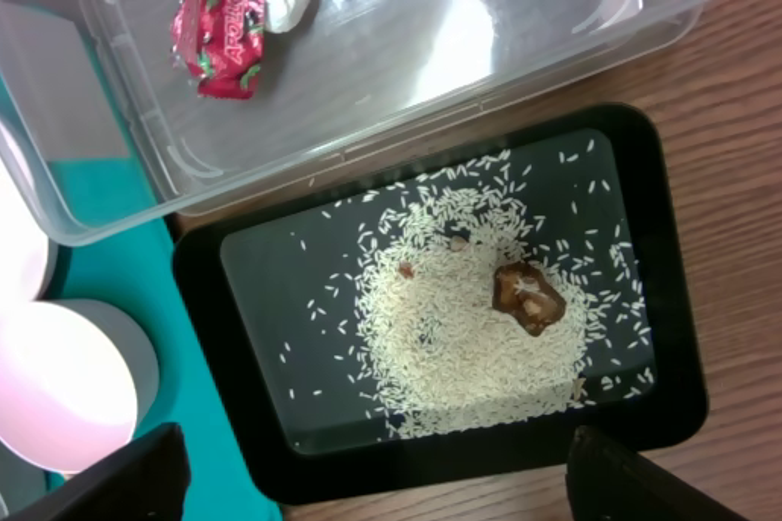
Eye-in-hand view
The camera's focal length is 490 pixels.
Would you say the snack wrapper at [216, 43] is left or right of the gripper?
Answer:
left
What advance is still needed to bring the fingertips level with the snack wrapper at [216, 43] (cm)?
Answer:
around 19.7 cm
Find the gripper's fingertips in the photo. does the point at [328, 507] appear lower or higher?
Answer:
lower
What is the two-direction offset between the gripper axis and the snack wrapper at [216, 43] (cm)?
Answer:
8.0 cm left, 7.3 cm up
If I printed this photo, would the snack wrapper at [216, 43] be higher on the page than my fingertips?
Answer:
yes
